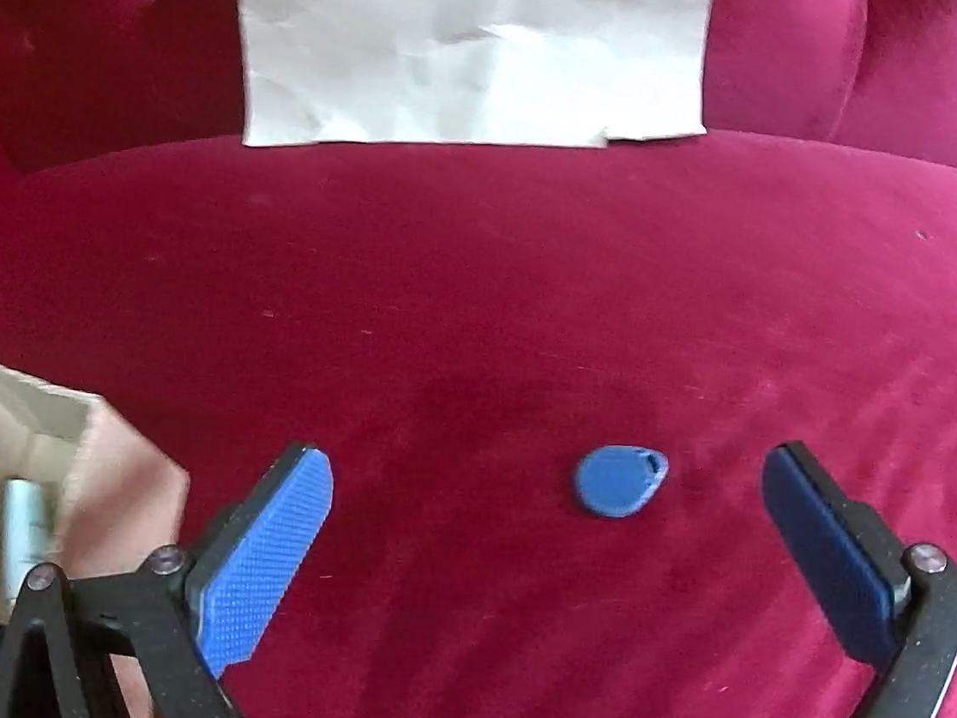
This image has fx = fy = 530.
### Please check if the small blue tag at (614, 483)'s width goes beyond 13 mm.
Yes

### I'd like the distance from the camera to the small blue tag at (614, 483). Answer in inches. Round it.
7 in

